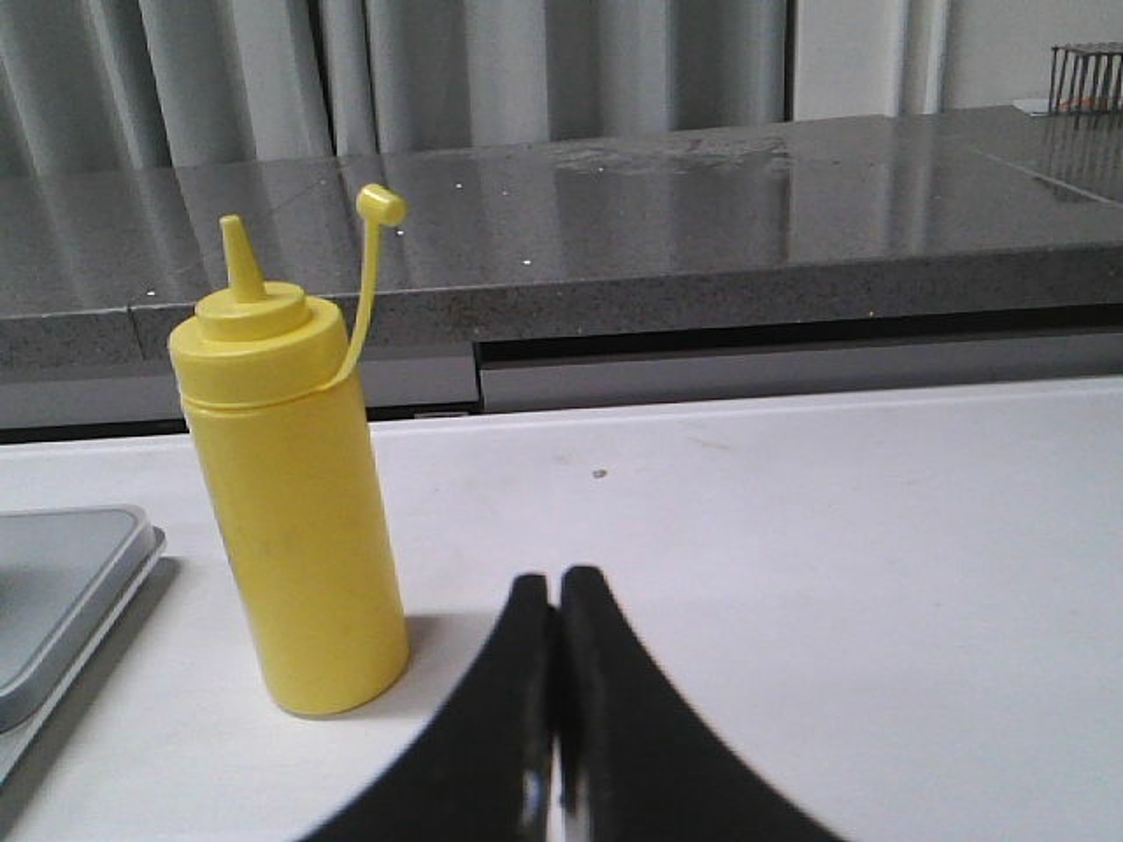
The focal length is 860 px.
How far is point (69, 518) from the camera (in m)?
0.451
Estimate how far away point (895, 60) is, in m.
1.034
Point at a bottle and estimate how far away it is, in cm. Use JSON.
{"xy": [264, 358], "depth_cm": 29.2}
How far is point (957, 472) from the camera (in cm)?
49.3
